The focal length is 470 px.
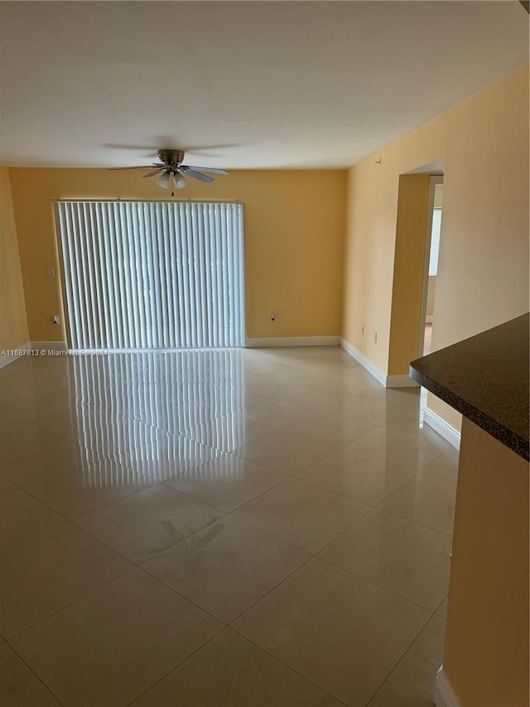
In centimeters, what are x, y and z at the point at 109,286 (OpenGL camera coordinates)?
(-211, 91, -643)

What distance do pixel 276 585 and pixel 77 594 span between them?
852 mm

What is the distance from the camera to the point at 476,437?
1323mm

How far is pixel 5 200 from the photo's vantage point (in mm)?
5973

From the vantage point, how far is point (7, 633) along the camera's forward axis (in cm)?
183

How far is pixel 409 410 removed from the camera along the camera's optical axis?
426 cm

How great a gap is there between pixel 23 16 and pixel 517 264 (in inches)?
108

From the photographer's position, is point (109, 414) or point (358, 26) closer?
point (358, 26)

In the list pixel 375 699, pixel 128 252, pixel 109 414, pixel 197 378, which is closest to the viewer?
pixel 375 699

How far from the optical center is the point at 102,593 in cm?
203

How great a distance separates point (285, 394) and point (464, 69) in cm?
302

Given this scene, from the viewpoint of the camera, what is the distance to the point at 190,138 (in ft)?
14.0

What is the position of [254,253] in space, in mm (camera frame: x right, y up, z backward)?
(-143, 1384, -6543)

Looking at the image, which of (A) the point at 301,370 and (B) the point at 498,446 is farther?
(A) the point at 301,370

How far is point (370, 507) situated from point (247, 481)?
77 cm

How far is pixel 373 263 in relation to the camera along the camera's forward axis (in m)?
5.31

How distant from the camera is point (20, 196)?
616 cm

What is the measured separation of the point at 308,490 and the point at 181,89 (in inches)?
102

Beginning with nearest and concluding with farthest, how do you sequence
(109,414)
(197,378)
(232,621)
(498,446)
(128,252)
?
(498,446)
(232,621)
(109,414)
(197,378)
(128,252)

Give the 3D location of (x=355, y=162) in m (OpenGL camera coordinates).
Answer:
(1.11, 2.33, -5.80)

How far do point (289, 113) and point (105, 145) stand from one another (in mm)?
2017

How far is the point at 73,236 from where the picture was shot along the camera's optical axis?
248 inches

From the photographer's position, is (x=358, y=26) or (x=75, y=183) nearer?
(x=358, y=26)
